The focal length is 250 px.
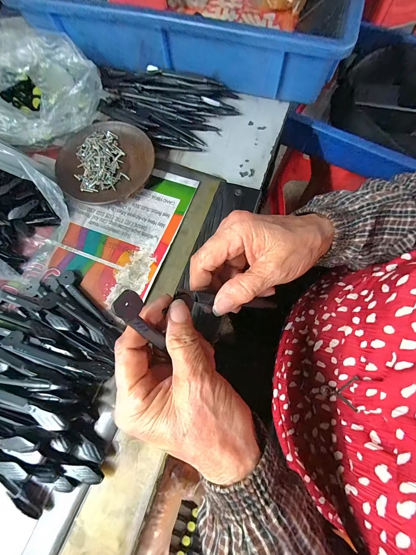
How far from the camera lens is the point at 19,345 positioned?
0.221 m

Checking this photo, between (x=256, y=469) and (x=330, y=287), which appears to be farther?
(x=330, y=287)

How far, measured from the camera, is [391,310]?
200mm

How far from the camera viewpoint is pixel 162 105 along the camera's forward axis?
0.327 meters

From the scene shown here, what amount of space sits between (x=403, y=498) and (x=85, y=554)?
226 mm

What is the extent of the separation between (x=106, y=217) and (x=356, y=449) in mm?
320

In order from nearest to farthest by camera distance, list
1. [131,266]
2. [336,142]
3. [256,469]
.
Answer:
[256,469] → [131,266] → [336,142]

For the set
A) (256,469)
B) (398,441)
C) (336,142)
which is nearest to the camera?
(256,469)

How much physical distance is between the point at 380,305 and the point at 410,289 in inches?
1.01

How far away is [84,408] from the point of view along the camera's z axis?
21.1cm

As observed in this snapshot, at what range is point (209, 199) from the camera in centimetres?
28.6

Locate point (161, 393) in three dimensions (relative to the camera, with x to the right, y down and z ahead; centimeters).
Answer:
(-2.8, 7.1, 15.1)

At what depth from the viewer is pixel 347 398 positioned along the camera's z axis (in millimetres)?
216

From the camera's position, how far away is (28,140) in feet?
0.944

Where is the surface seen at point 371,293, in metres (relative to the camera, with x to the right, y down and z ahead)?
(0.151, 0.015, 0.229)

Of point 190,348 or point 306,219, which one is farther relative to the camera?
point 306,219

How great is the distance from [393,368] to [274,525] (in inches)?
5.18

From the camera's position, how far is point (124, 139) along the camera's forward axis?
12.29 inches

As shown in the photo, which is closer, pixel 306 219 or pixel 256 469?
pixel 256 469

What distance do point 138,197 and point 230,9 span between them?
403 millimetres

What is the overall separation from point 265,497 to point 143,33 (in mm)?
477

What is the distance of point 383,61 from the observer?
468 millimetres

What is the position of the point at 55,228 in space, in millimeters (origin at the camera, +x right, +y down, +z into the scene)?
(-173, -55, 282)
